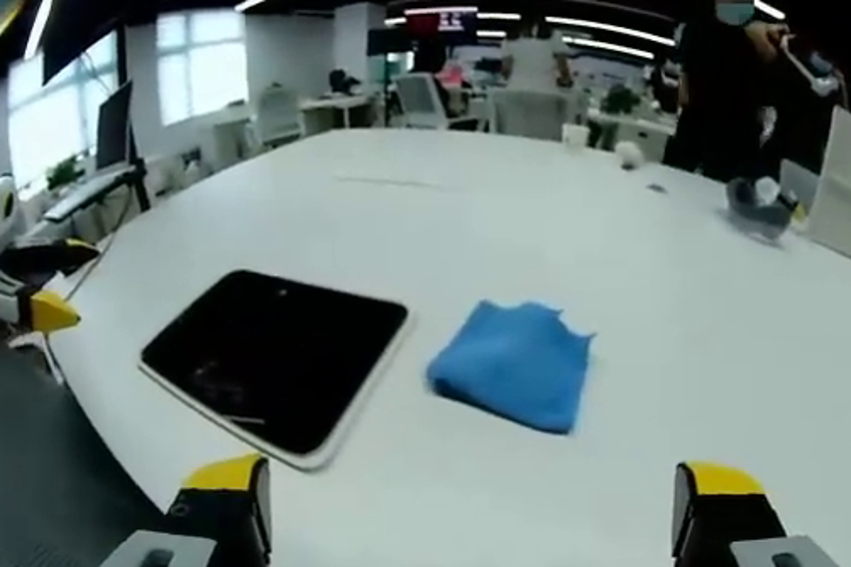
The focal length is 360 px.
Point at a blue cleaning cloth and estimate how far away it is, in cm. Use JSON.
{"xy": [515, 364], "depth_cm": 23.0}
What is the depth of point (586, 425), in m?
0.21
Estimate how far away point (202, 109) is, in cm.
351.6
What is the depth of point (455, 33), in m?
2.37
